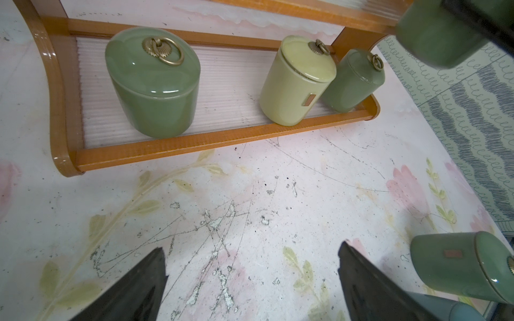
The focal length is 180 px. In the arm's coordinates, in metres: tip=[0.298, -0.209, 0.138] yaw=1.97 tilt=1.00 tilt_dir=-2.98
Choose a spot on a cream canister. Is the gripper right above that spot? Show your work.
Cream canister: pixel (295, 83)
Going straight down, the gripper lands at: (215, 257)
Error right in the picture ≈ 0.064 m
Error up in the picture ≈ 0.172 m
Picture right, in the arm's axes = (cos(yaw), sin(yaw)) = (cos(1.97), sin(1.97)) = (-0.389, 0.921)
Picture up, in the arm's axes = (-sin(yaw), cos(yaw)) = (-0.921, -0.389)
Move = error right * picture right + error up * picture up = 0.064 * (-0.389, 0.921) + 0.172 * (-0.921, -0.389) = (-0.183, -0.008) m
Target = tip + move = (0.298, -0.209) + (-0.183, -0.008) = (0.115, -0.217) m
Length of the move = sqrt((-0.183)^2 + (-0.008)^2) = 0.183 m
Lined up (within 0.02 m)? 0.183 >= 0.02, so no
